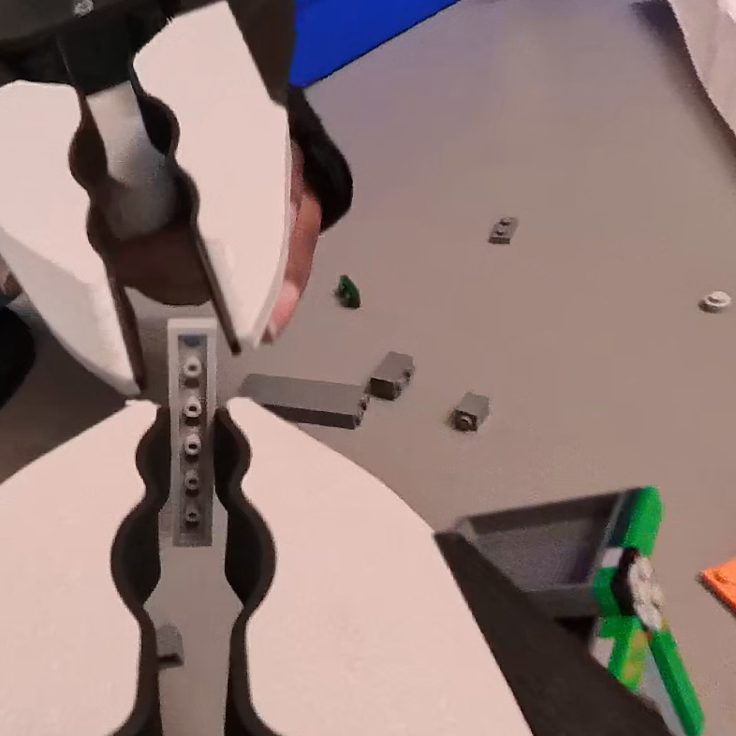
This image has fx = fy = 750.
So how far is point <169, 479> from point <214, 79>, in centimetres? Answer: 9.8
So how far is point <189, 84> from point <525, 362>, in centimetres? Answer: 17.4
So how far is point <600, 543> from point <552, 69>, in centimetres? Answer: 36.3
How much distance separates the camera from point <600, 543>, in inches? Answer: 8.0
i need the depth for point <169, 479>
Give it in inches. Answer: 4.9
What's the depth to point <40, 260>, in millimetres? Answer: 149
